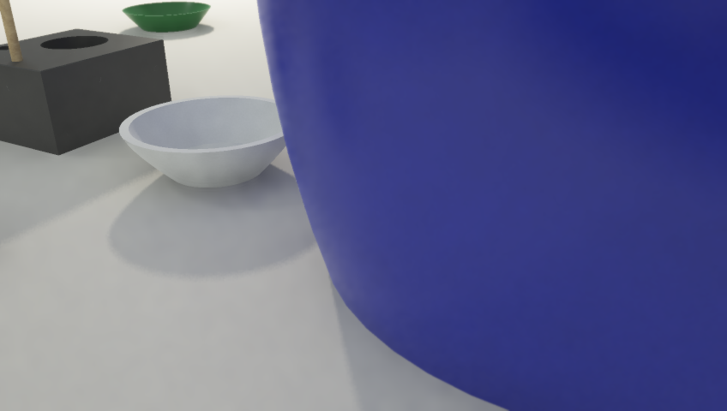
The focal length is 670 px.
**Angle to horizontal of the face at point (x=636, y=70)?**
roughly 86 degrees

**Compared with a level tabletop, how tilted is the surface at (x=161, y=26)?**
roughly 48 degrees

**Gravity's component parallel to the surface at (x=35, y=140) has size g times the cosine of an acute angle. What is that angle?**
roughly 0 degrees

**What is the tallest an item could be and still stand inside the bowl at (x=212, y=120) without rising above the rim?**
roughly 1.9cm

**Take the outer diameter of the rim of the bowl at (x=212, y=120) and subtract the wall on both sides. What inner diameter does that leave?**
roughly 7.3cm

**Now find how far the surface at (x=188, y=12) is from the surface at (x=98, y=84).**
roughly 33.7cm

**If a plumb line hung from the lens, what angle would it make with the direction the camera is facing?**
roughly 64 degrees

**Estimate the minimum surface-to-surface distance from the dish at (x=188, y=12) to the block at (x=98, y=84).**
roughly 18.8cm

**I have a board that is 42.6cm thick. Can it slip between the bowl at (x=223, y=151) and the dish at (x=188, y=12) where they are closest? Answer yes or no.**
no

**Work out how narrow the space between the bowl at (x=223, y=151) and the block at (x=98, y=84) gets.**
roughly 4.1cm

